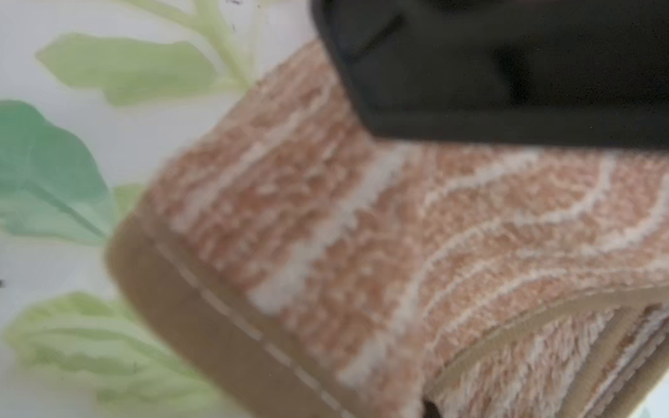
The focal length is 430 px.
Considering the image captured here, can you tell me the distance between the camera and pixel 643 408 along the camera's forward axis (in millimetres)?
115

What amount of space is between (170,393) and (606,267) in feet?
0.355

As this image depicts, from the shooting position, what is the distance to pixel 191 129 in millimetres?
122

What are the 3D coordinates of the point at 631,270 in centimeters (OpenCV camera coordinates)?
(6.4, 1.2, 8.4)

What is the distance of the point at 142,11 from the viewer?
4.92 inches

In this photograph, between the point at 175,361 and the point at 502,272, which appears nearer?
the point at 502,272

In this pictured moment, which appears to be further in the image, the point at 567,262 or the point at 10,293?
the point at 10,293

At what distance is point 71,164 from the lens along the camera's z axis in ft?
0.400

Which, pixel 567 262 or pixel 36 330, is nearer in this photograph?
pixel 567 262

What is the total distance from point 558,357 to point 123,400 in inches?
4.35

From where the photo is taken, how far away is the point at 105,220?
120 mm

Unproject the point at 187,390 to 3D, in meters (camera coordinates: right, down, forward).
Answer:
(-0.036, 0.043, 0.116)

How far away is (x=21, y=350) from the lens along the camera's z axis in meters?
0.119

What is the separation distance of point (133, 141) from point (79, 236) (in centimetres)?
2.6

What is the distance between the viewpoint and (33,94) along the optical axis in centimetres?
12.4

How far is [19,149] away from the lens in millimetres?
123

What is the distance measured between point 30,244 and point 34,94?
37mm

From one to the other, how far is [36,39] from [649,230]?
0.159 m

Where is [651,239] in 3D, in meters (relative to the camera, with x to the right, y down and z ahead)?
(0.069, 0.006, 0.084)

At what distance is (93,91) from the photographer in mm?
123
